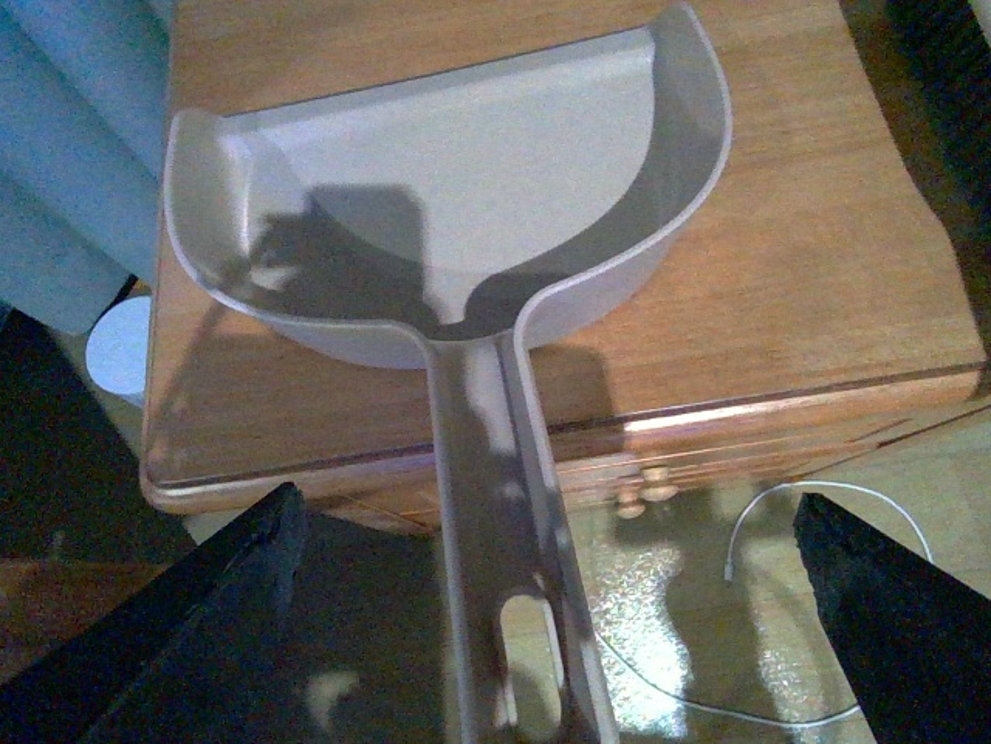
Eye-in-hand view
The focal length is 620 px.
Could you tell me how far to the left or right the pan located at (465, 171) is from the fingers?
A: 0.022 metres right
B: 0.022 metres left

B: 0.022 metres left

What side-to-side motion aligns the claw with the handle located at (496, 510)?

0.008 metres left

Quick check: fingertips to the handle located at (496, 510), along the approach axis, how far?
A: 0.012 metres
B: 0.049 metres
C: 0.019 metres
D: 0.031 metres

B: 0.049 metres

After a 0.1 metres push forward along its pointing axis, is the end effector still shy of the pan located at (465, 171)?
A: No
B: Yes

B: Yes

